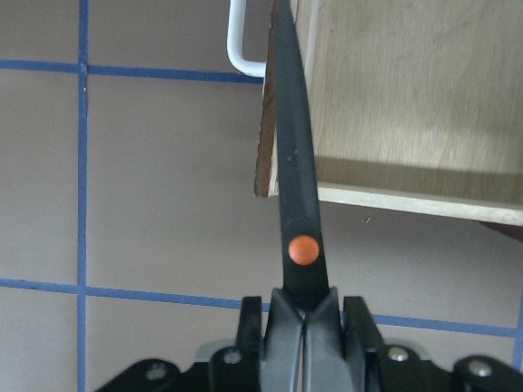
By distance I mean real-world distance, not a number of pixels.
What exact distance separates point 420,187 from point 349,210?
0.422 feet

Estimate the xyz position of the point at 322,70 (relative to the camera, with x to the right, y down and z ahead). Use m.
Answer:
(0.044, -0.090, 0.302)

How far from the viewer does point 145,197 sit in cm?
45.6

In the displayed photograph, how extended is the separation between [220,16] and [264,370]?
384 millimetres

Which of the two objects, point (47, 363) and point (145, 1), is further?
point (47, 363)

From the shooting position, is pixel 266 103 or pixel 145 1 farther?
pixel 145 1

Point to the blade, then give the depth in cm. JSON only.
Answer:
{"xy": [294, 165], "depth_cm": 14.2}

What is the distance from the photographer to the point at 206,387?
0.108m

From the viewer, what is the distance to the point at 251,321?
5.36 inches

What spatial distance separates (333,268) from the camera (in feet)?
1.432

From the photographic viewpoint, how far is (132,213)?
45.9 cm

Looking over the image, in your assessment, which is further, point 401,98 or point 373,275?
point 373,275

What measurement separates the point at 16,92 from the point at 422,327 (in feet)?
1.650

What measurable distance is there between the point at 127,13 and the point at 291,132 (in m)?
0.378

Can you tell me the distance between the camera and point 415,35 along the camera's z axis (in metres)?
0.292

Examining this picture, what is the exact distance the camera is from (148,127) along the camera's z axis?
450 mm

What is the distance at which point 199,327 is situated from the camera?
18.11 inches

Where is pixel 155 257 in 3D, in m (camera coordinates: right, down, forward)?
(-0.115, 0.068, 0.460)
